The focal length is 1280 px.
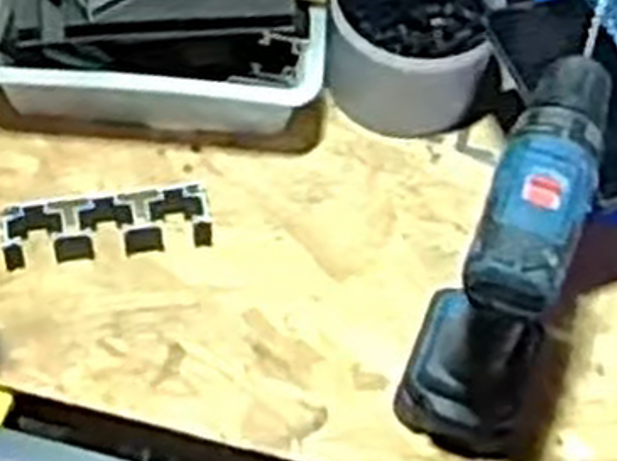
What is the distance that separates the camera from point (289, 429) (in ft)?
2.60

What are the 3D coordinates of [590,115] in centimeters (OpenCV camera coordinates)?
(14.6, -6.0, 67.8)

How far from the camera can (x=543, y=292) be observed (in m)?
0.62

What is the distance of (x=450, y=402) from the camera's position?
764 mm

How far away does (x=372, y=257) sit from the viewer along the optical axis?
85.8cm

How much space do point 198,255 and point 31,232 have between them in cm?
11.3

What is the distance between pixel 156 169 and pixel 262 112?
0.278 feet

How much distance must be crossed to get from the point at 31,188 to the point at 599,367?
39.1cm

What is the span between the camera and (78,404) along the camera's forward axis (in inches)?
31.19

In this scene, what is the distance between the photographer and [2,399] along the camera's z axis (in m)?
0.80

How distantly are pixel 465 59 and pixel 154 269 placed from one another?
0.886ft

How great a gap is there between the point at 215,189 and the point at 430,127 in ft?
0.54

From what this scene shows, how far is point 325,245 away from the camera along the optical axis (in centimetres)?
86.3

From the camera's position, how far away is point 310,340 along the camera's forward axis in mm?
825

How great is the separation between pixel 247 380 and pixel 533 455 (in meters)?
0.18

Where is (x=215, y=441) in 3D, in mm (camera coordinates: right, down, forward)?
(-57, 129, 787)

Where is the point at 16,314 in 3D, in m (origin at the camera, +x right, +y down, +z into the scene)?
(-0.189, 0.055, 0.820)

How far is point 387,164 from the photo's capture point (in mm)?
903
